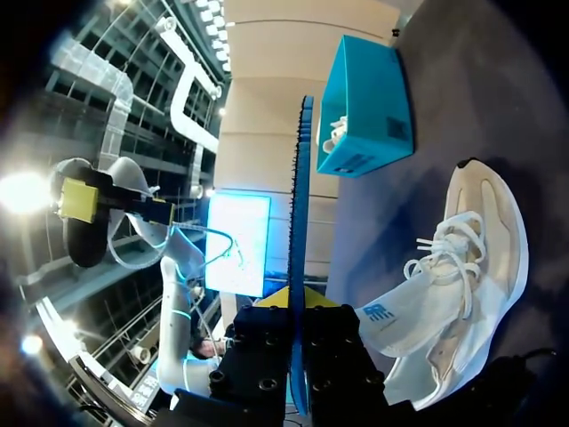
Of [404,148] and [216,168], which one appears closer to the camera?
[404,148]

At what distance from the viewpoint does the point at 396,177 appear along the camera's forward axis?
364mm

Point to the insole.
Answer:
(301, 205)

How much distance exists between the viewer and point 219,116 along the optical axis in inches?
201.06

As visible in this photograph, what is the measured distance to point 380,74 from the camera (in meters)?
0.274

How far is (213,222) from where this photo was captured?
1.795 metres

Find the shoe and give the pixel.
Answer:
[467,285]

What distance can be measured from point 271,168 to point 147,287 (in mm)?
5537

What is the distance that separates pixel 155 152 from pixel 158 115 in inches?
42.51

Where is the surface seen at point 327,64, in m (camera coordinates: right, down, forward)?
(0.349, -1.773, 1.594)

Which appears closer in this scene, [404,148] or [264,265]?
[404,148]

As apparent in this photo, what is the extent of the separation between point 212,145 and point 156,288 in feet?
16.334

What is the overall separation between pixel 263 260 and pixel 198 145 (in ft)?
16.092

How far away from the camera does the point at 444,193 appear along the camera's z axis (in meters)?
0.215

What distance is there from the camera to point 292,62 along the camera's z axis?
1.597 m

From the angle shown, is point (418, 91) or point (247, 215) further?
point (247, 215)

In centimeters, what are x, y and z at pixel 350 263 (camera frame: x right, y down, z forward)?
(18.5, 15.6, 61.8)

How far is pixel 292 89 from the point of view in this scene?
184.0 cm

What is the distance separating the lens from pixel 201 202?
5.996 meters
